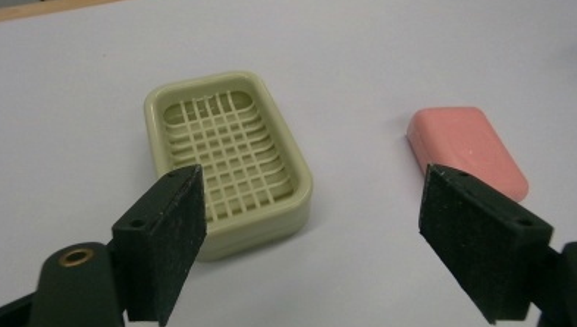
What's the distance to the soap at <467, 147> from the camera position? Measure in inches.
8.3
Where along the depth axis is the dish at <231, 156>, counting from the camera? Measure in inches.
8.2
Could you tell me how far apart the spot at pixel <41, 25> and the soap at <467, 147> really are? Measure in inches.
15.5
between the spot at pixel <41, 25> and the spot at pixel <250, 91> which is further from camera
spot at pixel <41, 25>
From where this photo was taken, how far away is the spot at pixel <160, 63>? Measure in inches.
11.3
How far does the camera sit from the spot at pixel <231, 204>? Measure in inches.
7.5
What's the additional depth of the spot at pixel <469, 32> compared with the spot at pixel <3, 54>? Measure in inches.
2.8
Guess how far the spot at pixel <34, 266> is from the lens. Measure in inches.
7.0
